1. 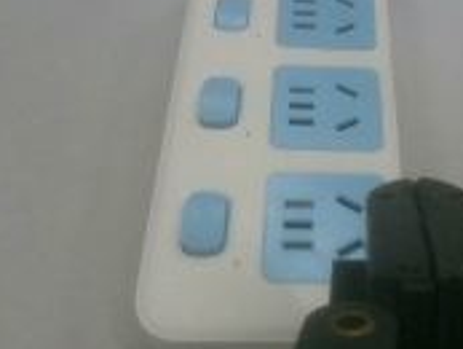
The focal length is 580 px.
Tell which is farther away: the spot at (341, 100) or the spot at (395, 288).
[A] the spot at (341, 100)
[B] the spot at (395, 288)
[A] the spot at (341, 100)
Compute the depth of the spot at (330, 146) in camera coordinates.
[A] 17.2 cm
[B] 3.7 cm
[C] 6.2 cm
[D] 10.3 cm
[A] 17.2 cm
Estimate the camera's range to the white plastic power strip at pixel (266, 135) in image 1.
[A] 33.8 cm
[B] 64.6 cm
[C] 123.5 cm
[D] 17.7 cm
[D] 17.7 cm
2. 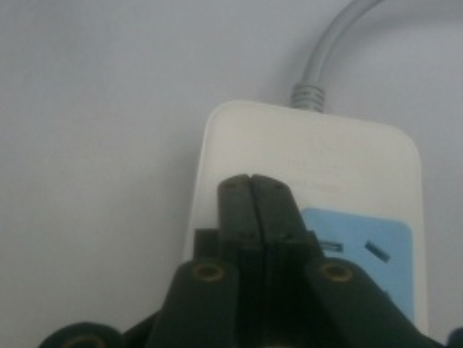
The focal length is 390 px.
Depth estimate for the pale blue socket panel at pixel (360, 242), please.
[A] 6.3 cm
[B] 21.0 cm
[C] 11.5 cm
[C] 11.5 cm
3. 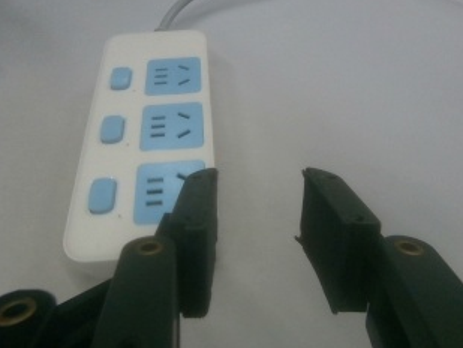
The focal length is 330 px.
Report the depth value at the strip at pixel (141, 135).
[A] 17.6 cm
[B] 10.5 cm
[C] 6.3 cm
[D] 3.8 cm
[A] 17.6 cm
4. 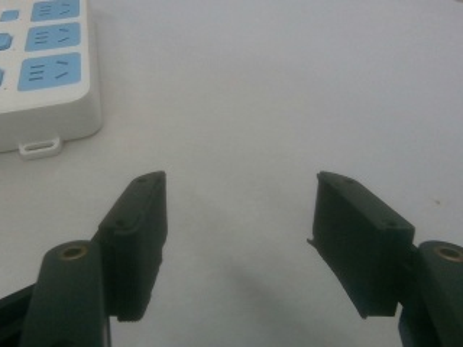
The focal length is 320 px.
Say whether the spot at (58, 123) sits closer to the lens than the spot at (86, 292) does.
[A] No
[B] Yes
[A] No
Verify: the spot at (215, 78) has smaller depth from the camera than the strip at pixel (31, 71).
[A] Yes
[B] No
[B] No
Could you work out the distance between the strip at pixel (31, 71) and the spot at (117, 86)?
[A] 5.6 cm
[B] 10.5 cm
[A] 5.6 cm
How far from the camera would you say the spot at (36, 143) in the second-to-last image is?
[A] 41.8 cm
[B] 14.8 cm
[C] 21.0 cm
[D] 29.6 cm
[C] 21.0 cm
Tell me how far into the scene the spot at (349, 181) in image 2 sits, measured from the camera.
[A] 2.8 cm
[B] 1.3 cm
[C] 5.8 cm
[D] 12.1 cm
[D] 12.1 cm
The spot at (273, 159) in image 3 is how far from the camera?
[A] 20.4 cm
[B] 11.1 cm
[A] 20.4 cm
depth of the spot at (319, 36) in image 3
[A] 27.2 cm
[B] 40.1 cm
[A] 27.2 cm
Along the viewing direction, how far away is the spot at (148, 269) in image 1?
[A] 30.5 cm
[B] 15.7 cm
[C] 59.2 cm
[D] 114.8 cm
[B] 15.7 cm
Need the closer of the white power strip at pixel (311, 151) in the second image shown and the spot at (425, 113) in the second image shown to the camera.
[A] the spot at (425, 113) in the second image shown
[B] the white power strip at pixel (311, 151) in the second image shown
[B] the white power strip at pixel (311, 151) in the second image shown
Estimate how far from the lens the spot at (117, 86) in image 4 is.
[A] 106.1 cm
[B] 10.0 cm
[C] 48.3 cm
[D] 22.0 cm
[D] 22.0 cm
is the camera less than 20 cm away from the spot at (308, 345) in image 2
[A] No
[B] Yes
[B] Yes
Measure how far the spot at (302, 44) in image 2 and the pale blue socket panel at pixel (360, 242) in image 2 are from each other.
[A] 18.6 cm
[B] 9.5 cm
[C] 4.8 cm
[B] 9.5 cm
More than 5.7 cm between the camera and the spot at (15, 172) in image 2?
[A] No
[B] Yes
[B] Yes
